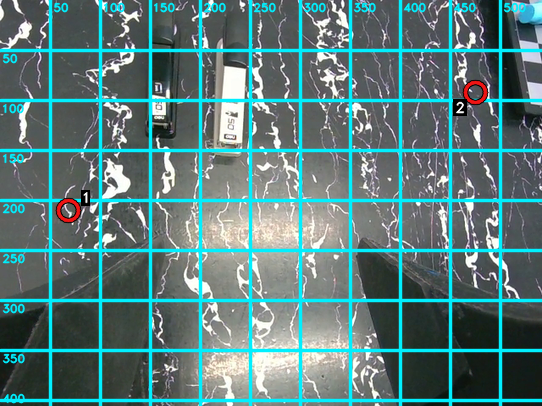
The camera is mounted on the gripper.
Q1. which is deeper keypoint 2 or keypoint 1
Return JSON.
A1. {"value": "keypoint 2"}

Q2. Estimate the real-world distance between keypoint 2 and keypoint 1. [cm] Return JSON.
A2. {"value_cm": 56.1}

